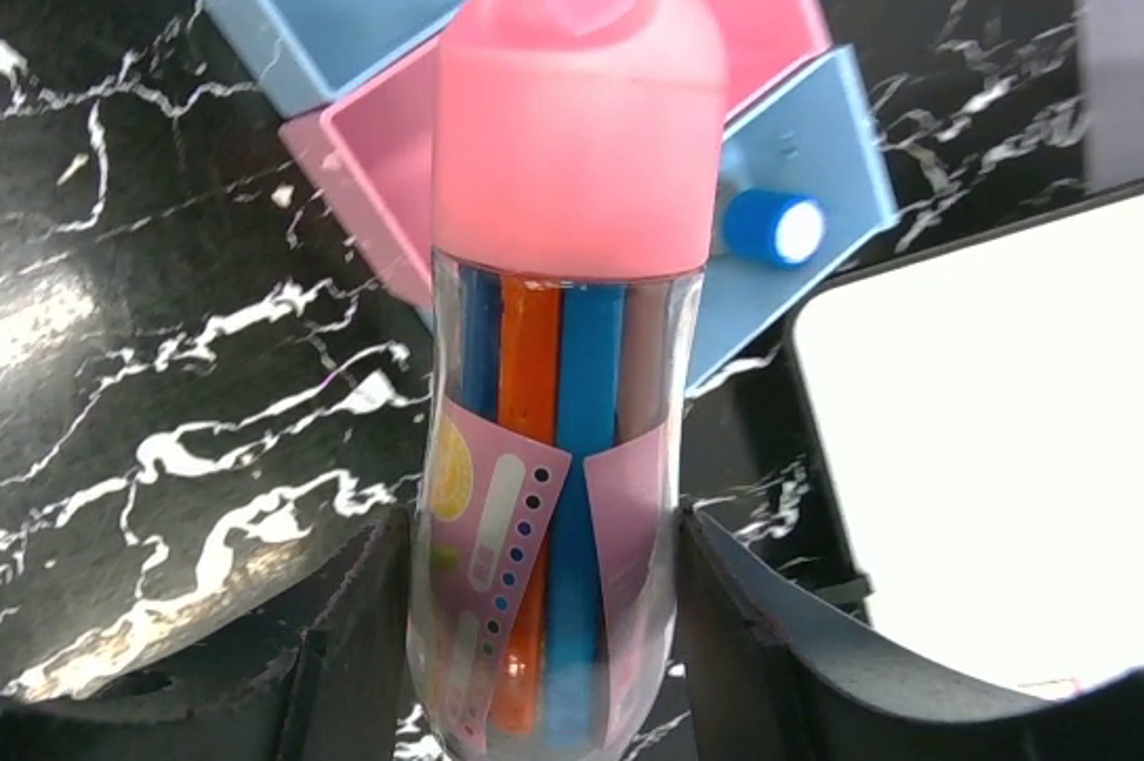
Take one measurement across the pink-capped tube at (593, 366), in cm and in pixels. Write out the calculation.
True span ≈ 3.9 cm
Endpoints: (438, 359), (684, 371)
Apparent span = sqrt((684 - 438)^2 + (371 - 359)^2) = 246 px
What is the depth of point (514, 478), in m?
0.12
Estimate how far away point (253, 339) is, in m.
0.30
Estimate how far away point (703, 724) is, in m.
0.12
